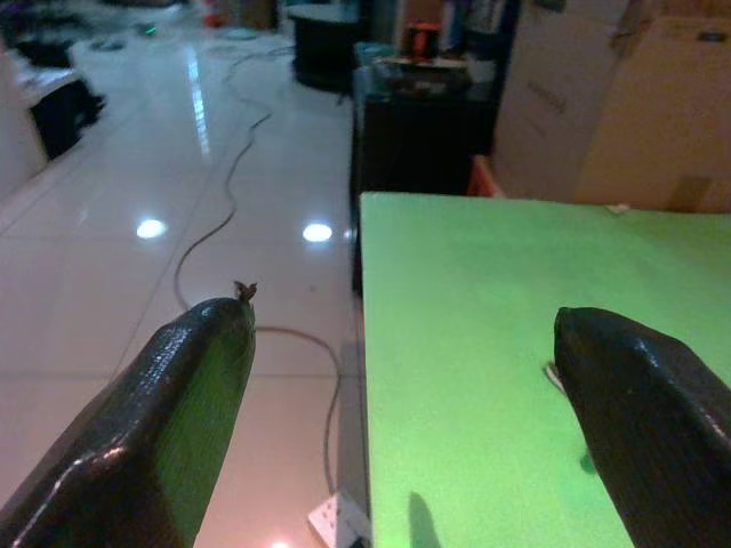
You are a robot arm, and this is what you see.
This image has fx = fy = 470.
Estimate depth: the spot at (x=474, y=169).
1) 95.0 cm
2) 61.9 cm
1)
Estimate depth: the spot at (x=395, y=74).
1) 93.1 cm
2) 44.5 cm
1)
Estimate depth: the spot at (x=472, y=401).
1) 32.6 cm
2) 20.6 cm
1)
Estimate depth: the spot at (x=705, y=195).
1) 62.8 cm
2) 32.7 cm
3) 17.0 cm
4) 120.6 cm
1)
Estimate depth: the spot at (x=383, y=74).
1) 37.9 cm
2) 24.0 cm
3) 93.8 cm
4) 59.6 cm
3)
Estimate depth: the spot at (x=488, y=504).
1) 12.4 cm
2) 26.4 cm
2)
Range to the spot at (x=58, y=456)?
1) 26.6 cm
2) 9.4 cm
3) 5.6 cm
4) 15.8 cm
3)
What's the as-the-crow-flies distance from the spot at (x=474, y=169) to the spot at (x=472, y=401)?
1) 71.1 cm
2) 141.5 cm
1)
